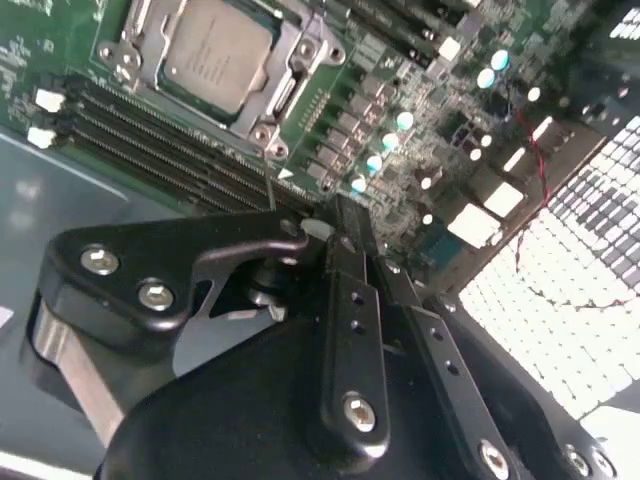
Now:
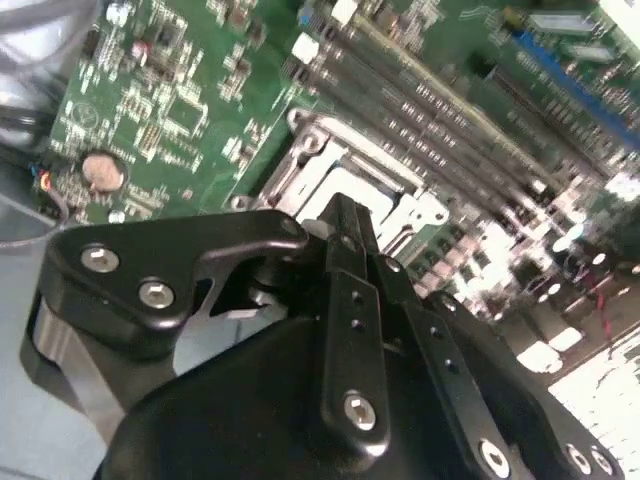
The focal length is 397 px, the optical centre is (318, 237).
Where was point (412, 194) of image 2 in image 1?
[297, 26]
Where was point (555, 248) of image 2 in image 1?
[479, 85]
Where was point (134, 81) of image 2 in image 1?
out of view
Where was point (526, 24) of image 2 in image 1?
out of view
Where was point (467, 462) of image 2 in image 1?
on the gripper
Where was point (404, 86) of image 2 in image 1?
out of view
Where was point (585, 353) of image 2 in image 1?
[526, 214]
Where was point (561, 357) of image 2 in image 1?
[502, 226]
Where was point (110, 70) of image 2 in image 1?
out of view
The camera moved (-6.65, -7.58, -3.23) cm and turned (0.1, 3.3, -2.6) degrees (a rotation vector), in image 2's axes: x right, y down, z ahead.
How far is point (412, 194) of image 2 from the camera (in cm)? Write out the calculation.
Match in image 1: (297, 26)
Lens distortion: small
Corrected for the turn = (297, 26) rotated by (-0.1, -3.3, 2.6) degrees = (284, 25)
Parallax in y = 25 - 194 = -169 px
Pixels from centre = 25 - 237 = -212 px
Depth = (focal length * move down - pixels from centre * move ahead) / parallax = (397 * (-7.58) - (-212) * (-3.23)) / (-169) = (-3009.26 - 684.76) / (-169) = -3694.02 / (-169) = 21.9 cm
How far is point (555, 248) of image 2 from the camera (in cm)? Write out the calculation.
Match in image 1: (479, 85)
Lens distortion: small
Corrected for the turn = (479, 85) rotated by (-0.1, -3.3, 2.6) degrees = (459, 96)
Parallax in y = 96 - 248 = -152 px
Pixels from centre = 96 - 237 = -141 px
Depth = (focal length * move down - pixels from centre * move ahead) / parallax = (397 * (-7.58) - (-141) * (-3.23)) / (-152) = (-3009.26 - 455.43) / (-152) = -3464.69 / (-152) = 22.8 cm
